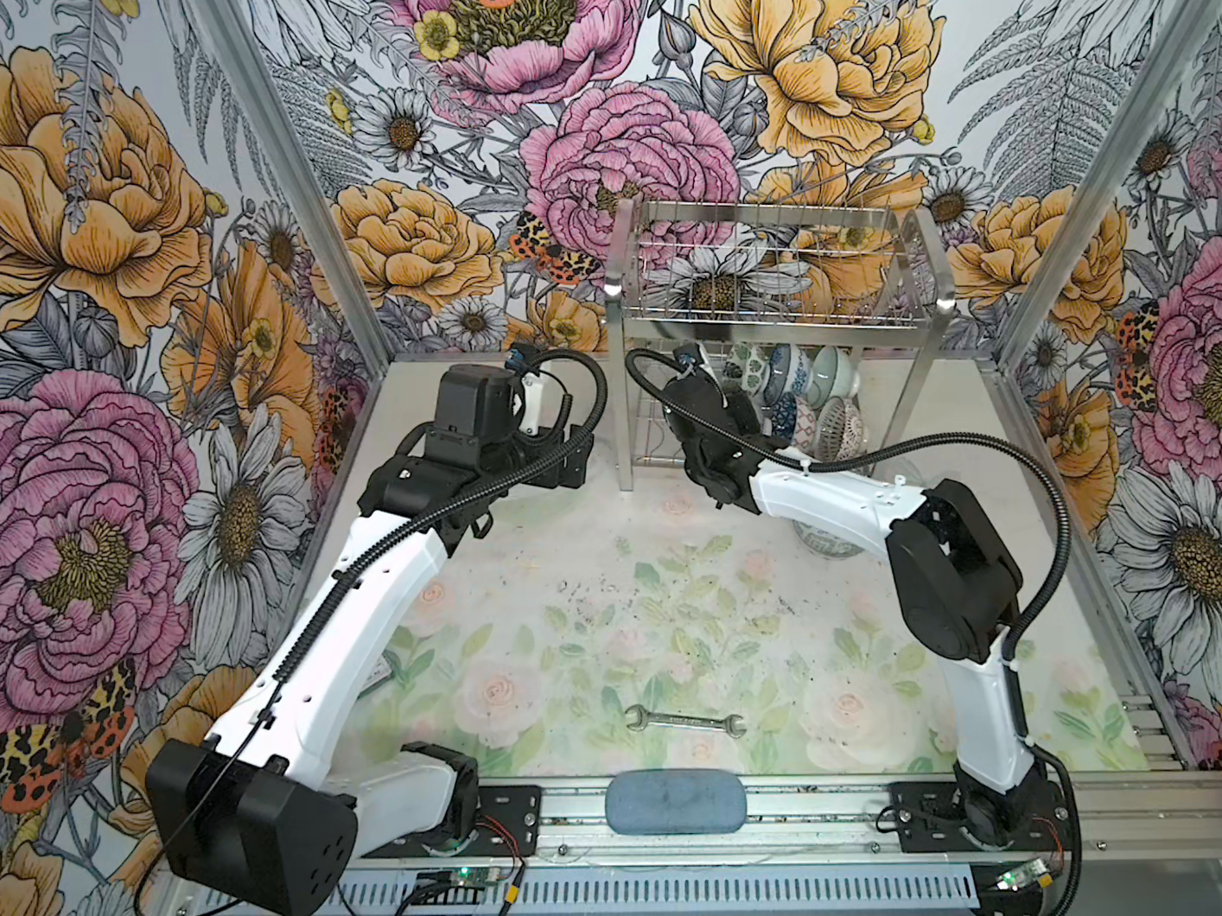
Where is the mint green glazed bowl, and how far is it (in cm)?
(833, 373), 105.2 cm
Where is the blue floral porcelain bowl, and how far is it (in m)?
(800, 365), 1.054 m
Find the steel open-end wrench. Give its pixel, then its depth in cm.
(645, 716), 82.2 cm
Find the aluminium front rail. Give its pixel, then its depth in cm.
(1123, 817), 78.3 cm
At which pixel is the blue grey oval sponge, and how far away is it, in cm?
(637, 803), 74.5 cm
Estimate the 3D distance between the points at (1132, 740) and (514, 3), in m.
1.20
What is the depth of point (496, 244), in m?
1.08
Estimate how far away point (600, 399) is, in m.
0.58
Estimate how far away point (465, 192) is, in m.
1.00
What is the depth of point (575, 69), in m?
0.88
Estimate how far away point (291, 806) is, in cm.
37.4
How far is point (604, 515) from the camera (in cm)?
101.3
